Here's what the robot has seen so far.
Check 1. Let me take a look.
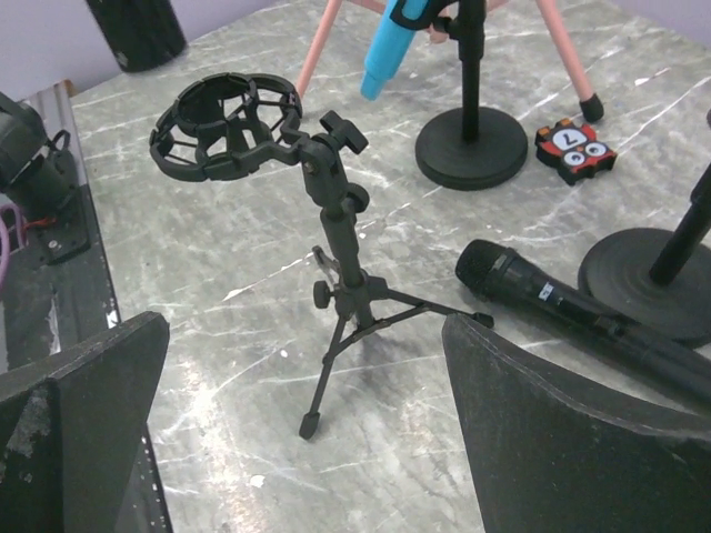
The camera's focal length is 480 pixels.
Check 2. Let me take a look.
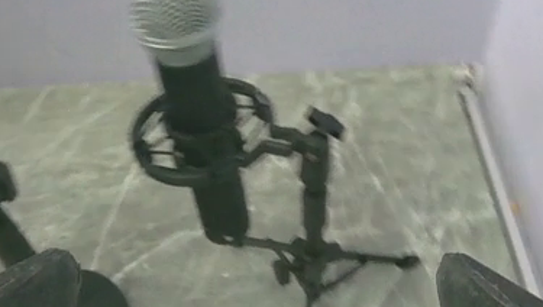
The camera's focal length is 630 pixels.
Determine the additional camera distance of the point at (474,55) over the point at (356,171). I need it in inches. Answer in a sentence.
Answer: Behind the point at (356,171), at a greater camera distance, sits the point at (474,55), by 4 in.
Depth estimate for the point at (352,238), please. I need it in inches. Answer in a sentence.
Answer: The camera sees the point at (352,238) at a depth of 23 in.
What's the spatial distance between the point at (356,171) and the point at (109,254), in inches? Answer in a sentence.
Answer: The real-world distance between the point at (356,171) and the point at (109,254) is approximately 10 in.
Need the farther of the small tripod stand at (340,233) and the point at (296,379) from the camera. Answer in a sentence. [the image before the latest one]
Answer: Seen from the camera, of the small tripod stand at (340,233) and the point at (296,379) the further one is the point at (296,379).
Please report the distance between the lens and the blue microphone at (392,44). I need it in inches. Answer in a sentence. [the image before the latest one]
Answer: The depth at the blue microphone at (392,44) is 16 in.
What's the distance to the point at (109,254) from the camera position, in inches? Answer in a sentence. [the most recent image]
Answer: The point at (109,254) lies at roughly 24 in from the camera.
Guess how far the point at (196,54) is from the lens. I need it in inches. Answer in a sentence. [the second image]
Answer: Looking through the camera, the point at (196,54) is about 14 in away.
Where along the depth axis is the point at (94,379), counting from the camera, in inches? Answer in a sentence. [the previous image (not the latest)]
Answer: The z-distance from the camera to the point at (94,379) is 4 in.
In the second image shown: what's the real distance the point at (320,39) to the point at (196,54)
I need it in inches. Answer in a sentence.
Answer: The distance separating the point at (320,39) and the point at (196,54) is roughly 15 in.
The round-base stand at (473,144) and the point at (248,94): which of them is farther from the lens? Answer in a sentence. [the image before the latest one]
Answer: Between the round-base stand at (473,144) and the point at (248,94), the object deeper in the scene is the round-base stand at (473,144).
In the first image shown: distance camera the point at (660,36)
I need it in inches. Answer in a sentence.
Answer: The depth at the point at (660,36) is 23 in.
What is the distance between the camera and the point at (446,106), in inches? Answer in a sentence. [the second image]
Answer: The point at (446,106) is at a depth of 28 in.
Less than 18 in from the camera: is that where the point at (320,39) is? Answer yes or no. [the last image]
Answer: No.
